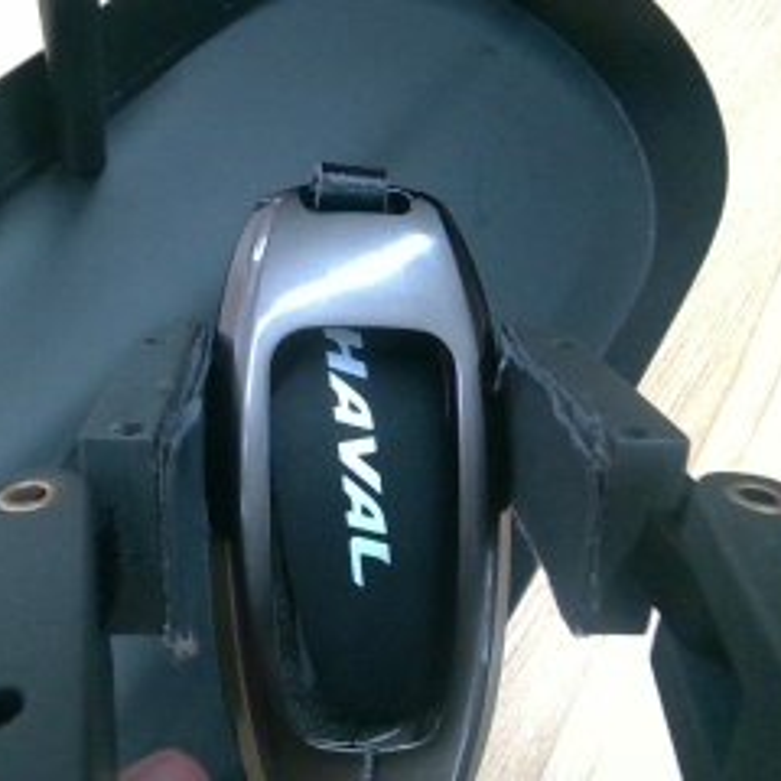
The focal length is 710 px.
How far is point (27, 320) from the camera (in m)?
0.167
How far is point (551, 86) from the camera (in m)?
0.228
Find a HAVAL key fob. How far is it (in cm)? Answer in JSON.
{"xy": [359, 528], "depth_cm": 8.9}
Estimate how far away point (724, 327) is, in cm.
20.9
